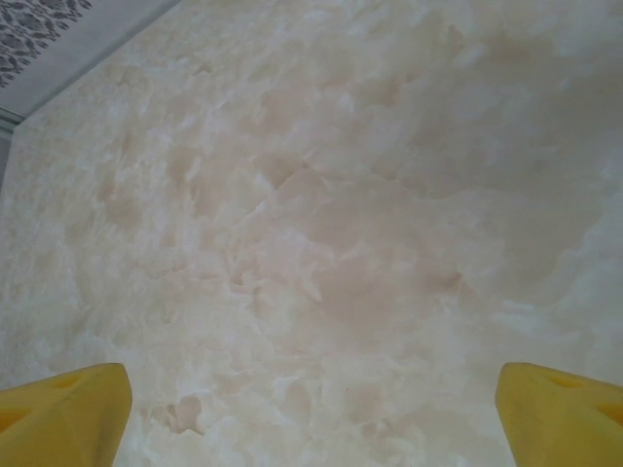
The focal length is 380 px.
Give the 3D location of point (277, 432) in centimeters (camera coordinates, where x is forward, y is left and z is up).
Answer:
(23.9, 2.1, -12.2)

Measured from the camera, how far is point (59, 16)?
49.9cm

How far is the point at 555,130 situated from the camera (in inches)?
7.33

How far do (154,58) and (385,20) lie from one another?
0.296 metres

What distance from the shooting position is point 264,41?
32.8 cm

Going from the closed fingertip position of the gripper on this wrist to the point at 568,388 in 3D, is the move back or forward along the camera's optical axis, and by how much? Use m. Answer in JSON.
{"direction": "back", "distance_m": 0.018}

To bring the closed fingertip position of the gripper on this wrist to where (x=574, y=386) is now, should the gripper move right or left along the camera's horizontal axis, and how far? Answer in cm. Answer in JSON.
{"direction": "right", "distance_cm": 5.2}

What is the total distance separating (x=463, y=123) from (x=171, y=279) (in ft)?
0.844

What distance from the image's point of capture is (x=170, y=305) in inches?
12.75

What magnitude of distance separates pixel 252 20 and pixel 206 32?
0.067 meters

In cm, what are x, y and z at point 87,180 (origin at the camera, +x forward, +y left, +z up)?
(46.6, 27.6, 7.0)

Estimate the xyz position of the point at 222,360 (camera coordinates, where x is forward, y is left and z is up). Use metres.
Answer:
(0.278, 0.065, -0.089)

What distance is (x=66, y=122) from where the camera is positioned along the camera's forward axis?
0.544m

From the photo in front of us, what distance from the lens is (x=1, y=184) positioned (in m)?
0.670

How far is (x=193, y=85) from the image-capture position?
376 mm

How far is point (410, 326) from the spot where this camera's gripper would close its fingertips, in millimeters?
125

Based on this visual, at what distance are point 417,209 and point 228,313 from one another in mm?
157

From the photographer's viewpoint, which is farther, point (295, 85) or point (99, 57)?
point (99, 57)

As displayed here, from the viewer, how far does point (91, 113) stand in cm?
50.3

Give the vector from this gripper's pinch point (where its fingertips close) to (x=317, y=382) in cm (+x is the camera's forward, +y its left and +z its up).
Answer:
(13.7, -0.3, -5.2)

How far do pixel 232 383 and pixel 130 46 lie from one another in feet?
1.435

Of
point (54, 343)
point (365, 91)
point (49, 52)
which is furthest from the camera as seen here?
point (49, 52)

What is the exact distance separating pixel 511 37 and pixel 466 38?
25 mm

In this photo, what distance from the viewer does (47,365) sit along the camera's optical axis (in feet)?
1.396

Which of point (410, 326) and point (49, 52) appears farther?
point (49, 52)

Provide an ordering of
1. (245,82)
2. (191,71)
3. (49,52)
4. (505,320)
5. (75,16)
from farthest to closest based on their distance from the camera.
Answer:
1. (49,52)
2. (75,16)
3. (191,71)
4. (245,82)
5. (505,320)
